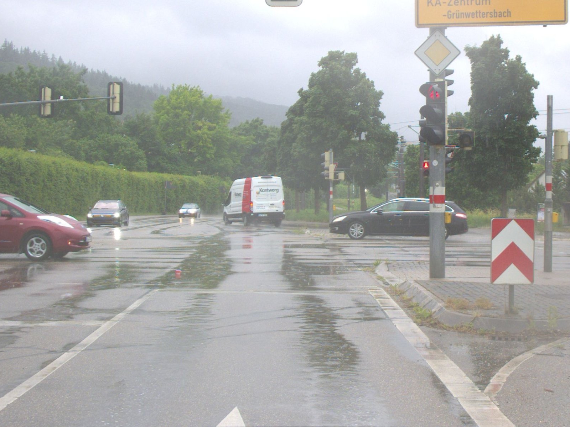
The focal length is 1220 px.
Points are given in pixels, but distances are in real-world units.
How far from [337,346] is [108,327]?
2.64m

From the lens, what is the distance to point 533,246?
13.9 metres

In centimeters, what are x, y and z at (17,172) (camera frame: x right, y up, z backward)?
(-1454, 221, -6645)

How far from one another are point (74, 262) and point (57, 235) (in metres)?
1.98

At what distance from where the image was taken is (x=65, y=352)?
1149 centimetres

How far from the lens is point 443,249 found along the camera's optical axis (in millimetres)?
14030

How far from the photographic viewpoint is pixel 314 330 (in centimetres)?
1383

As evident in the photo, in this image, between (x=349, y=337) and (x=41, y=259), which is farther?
(x=41, y=259)

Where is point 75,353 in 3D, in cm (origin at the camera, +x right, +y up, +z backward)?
(-194, -129, -1135)

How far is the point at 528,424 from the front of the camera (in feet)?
26.5

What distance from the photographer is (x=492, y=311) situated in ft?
46.2

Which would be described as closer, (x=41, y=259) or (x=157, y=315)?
(x=157, y=315)

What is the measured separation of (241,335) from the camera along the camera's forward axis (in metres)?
13.3

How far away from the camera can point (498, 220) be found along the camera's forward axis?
13.9 metres

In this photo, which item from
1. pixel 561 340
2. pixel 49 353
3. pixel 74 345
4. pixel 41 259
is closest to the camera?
pixel 49 353

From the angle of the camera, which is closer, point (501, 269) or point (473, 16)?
point (501, 269)

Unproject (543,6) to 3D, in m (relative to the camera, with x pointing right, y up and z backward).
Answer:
(4.40, 3.50, -20.73)

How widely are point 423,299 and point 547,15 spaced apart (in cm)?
666

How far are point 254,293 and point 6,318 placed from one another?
458 centimetres

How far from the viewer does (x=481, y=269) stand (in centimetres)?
1394

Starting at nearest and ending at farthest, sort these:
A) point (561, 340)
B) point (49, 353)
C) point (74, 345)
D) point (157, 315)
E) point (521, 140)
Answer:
point (49, 353), point (74, 345), point (561, 340), point (157, 315), point (521, 140)

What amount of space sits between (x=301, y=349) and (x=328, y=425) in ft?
12.4

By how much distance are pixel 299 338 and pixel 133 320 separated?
2.54m
